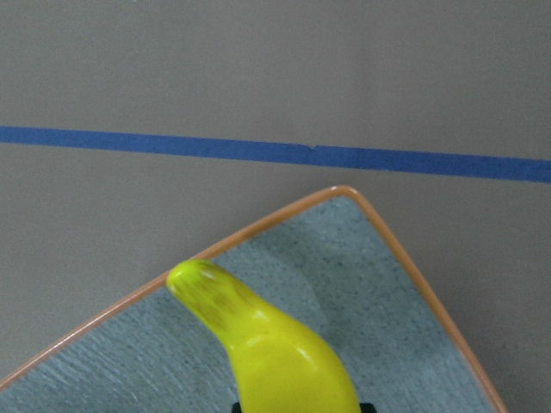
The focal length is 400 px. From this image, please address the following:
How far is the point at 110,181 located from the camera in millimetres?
231

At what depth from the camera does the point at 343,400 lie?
0.122 meters

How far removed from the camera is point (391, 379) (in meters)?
0.159

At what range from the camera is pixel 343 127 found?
19.7cm

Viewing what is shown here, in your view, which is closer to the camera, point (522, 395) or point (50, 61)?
point (522, 395)

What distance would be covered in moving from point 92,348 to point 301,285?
100mm

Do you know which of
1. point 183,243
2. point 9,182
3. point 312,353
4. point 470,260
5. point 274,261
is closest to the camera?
point 312,353

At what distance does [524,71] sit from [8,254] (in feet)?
1.003

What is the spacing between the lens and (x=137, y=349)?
0.595 feet

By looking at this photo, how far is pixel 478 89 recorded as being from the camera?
0.181 meters

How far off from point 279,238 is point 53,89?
176 millimetres

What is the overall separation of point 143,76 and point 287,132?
0.087 m

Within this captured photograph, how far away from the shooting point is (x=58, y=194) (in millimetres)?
241

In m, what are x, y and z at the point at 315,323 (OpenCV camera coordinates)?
(0.016, 0.047, 0.164)

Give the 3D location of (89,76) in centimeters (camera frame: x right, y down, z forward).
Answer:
(-10.6, -7.5, 22.7)

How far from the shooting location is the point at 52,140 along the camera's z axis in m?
0.238

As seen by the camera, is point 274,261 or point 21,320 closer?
point 274,261

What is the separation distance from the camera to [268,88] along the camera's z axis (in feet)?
0.667

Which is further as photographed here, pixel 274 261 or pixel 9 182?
pixel 9 182

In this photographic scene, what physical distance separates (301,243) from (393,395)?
7.4 cm

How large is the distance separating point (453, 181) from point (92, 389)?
19.6 cm

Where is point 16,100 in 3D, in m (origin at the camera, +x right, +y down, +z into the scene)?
(-0.156, -0.065, 0.240)

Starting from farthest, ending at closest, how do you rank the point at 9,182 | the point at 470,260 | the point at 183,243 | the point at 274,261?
the point at 9,182 → the point at 183,243 → the point at 470,260 → the point at 274,261
